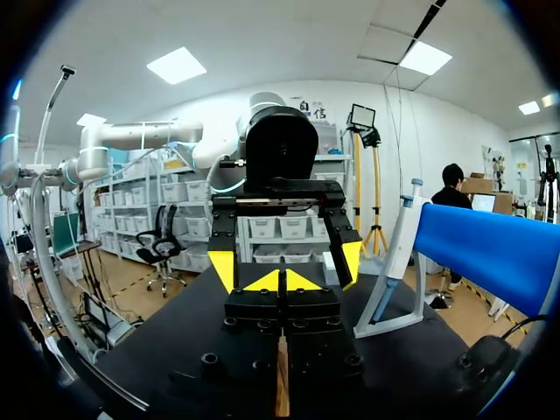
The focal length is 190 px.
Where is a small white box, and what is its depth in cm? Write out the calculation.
Pixel: (263, 227)
Edges: (250, 227), (275, 227)
Size in pixels = 275 − 250 = 25 px
Actual size ≈ 25.6 cm
Depth = focal length × actual size ÷ size in pixels = 190 × 25.6 ÷ 25 = 194.6 cm
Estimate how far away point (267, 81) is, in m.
2.243
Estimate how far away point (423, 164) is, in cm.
212.7
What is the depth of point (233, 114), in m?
2.349
